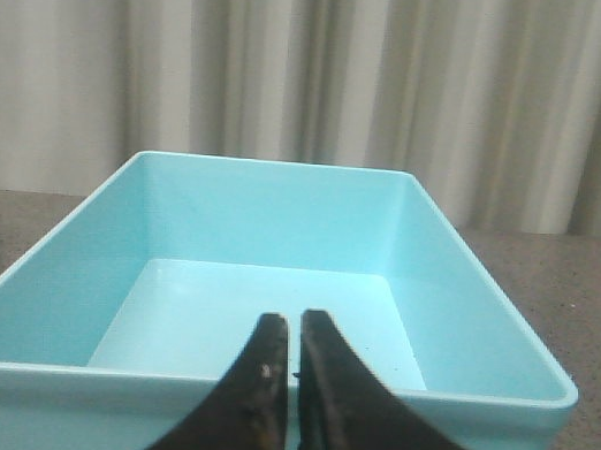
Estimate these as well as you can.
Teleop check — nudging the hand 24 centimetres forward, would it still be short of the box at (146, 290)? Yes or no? Yes.
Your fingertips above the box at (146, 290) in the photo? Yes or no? No.
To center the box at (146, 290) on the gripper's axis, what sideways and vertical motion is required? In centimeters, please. Left by 11.4 centimetres, down by 14.5 centimetres.
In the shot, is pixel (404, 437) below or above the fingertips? Below.
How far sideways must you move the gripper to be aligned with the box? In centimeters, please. Left by 11.4 centimetres.
